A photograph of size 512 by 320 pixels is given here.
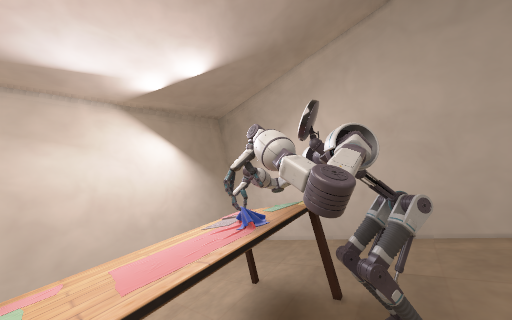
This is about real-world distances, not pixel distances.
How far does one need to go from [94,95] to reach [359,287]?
3597mm

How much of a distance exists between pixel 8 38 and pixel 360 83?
3.430m

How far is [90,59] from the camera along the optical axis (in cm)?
184.0

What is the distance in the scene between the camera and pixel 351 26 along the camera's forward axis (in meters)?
2.305

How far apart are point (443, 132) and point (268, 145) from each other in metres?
2.232

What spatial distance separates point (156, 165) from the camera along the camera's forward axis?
9.230 ft

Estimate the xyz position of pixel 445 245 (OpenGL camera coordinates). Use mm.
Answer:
(1826, -824, -1743)

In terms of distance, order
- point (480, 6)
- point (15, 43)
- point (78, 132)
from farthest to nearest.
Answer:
point (78, 132)
point (480, 6)
point (15, 43)

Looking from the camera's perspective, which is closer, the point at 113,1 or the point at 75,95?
the point at 113,1

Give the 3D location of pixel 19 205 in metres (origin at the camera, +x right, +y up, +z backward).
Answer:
(-2.299, -0.442, -1.759)

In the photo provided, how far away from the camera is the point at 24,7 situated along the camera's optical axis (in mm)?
1309

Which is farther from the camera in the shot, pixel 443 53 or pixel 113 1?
pixel 443 53

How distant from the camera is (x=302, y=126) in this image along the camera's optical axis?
1.005m

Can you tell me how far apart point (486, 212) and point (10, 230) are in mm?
4435

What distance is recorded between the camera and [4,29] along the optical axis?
1408 millimetres

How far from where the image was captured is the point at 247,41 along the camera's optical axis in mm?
2120

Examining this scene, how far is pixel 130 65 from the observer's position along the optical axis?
80.12 inches

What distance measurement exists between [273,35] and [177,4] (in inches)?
41.85

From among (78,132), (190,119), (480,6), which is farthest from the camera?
(190,119)

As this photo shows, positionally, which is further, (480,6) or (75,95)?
(75,95)

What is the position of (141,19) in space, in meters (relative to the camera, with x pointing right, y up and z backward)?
(-1.006, 1.234, -1.589)

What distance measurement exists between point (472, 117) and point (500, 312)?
1.599 metres

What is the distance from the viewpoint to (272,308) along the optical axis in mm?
1488
